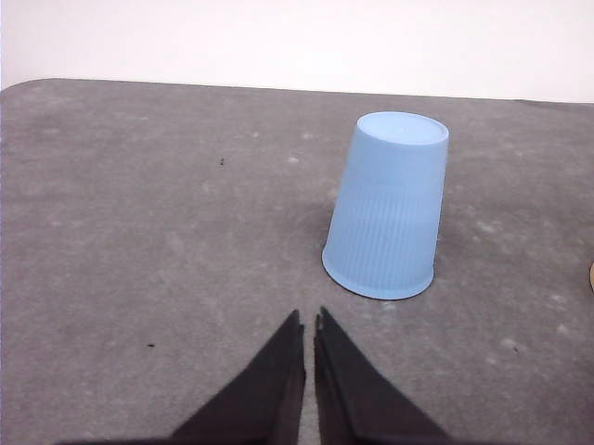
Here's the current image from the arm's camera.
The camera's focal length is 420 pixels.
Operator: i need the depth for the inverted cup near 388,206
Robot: Around 26.0 cm.
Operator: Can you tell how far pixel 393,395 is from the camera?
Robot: Around 8.1 cm.
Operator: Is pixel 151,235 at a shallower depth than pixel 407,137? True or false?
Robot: False.
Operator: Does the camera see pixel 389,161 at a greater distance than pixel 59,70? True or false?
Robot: False.
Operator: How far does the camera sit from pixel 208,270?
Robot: Around 30.6 cm.
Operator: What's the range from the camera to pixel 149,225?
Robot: Around 35.0 cm.
